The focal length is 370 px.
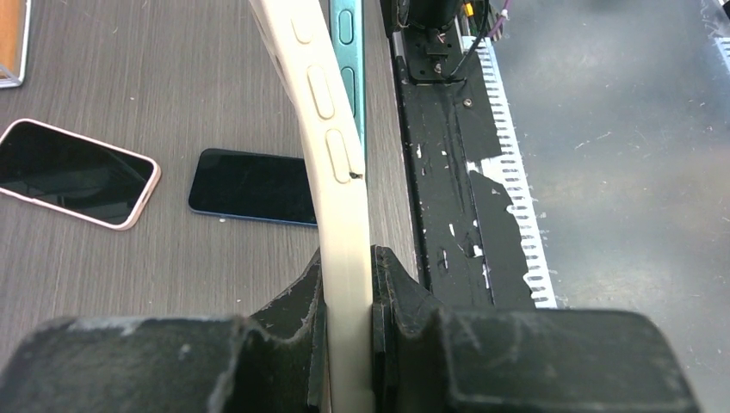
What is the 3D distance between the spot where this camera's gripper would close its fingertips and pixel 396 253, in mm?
232

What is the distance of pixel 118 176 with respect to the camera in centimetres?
36.1

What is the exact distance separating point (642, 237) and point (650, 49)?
28.2 cm

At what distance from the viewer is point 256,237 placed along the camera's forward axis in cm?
36.6

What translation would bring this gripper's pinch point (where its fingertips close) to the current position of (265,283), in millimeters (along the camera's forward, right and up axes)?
(203, -91, -54)

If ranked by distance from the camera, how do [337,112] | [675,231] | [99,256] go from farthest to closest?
[675,231], [99,256], [337,112]

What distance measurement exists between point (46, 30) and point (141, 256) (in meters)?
0.294

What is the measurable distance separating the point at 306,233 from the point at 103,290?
7.47 inches

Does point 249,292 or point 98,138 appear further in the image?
point 98,138

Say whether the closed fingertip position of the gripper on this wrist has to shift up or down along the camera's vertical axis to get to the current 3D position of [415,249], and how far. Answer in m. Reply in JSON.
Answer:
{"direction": "down", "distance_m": 0.025}

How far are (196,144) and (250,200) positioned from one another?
89 mm

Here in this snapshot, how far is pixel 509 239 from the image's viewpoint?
1.282 ft

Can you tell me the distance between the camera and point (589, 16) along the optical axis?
514 mm

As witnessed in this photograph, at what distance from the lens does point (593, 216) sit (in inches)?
16.24

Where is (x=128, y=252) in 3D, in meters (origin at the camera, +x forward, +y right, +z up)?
(0.348, -0.222, -0.043)

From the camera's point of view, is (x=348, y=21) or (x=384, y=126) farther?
(x=384, y=126)

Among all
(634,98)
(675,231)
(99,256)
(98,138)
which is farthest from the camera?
(634,98)

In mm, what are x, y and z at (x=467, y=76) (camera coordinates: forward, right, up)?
(455, 126, 161)

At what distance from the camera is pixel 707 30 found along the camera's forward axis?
530 mm

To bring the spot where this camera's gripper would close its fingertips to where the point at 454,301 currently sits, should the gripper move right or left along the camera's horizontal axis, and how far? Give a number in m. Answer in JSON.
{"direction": "right", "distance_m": 0.091}

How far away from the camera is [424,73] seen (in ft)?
1.451

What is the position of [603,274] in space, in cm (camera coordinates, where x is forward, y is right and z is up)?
(39.1, 25.2, -7.1)

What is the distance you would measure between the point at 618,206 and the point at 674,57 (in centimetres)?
26.2

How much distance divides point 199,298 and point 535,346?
1.175 feet

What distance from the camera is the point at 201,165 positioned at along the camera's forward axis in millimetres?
375

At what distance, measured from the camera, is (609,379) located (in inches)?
1.24

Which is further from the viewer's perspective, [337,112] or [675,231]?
[675,231]
